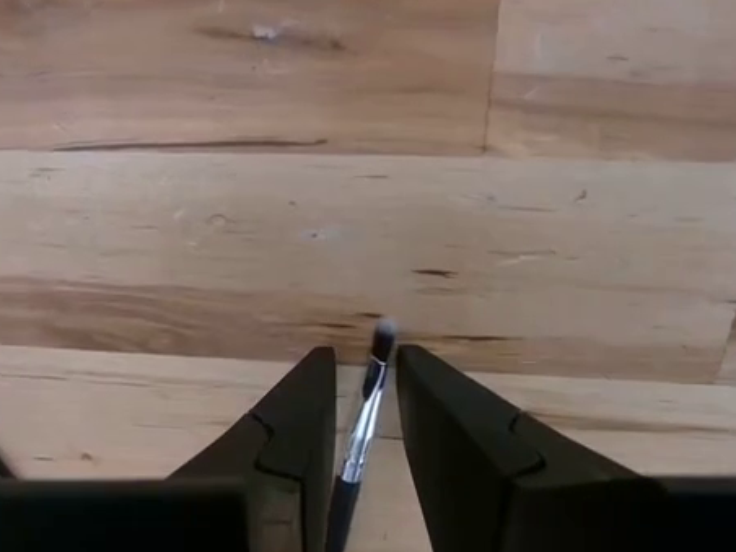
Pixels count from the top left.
### Give the depth of the surface at (x=661, y=274) relative to the camera.
The surface at (x=661, y=274) has a depth from the camera of 4.0 inches.

### For this image, is the surface at (x=236, y=197) less than 9 inches away from the camera? Yes or no?
yes

### What's the camera's distance to the surface at (x=106, y=385)?
The surface at (x=106, y=385) is at a depth of 4.5 inches.

### Could you estimate how far the surface at (x=13, y=165) is from the camera?
Relative to the camera, the surface at (x=13, y=165) sits at a depth of 3.8 inches.

### The surface at (x=609, y=375): more than 5.4 inches from the lens or not? Yes or no?
no

